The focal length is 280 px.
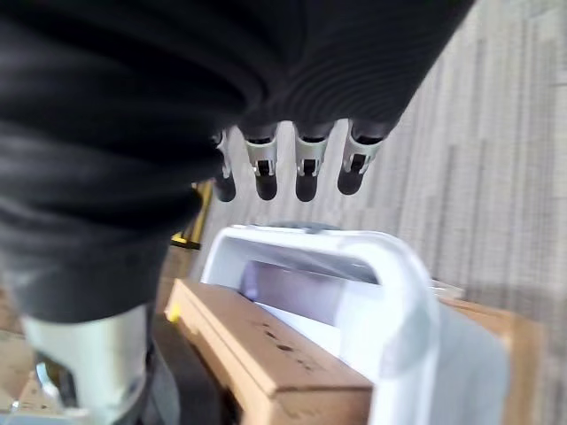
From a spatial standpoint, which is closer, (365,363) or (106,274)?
(106,274)

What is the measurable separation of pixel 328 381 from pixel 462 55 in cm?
85.6

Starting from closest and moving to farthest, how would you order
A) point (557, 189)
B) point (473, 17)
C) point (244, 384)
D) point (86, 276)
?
point (86, 276) → point (244, 384) → point (557, 189) → point (473, 17)

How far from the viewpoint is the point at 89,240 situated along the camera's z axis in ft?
0.203

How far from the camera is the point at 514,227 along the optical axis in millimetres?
553

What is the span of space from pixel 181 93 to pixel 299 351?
0.216m

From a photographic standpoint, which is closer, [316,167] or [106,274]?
[106,274]

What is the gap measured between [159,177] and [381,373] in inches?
8.24

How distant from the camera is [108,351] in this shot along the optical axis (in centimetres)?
9.5

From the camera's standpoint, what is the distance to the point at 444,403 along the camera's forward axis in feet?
0.772

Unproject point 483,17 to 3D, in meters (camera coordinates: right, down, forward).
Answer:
(0.519, -0.509, 0.671)

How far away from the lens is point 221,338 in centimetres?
22.4

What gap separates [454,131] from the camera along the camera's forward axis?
2.220 feet

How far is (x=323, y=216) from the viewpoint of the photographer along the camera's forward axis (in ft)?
3.136

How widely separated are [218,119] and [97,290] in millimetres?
55

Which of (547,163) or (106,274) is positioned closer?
(106,274)

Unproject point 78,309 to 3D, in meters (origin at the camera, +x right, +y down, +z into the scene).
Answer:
(-0.053, 0.023, 0.078)

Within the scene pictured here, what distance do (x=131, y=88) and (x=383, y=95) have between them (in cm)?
6.5

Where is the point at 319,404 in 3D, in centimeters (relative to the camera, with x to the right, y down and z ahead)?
(3.2, 11.4, 18.0)

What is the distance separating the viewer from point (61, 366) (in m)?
0.089

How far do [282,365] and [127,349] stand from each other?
12.0cm

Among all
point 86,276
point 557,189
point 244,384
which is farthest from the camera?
point 557,189

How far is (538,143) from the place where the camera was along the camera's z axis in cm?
54.7
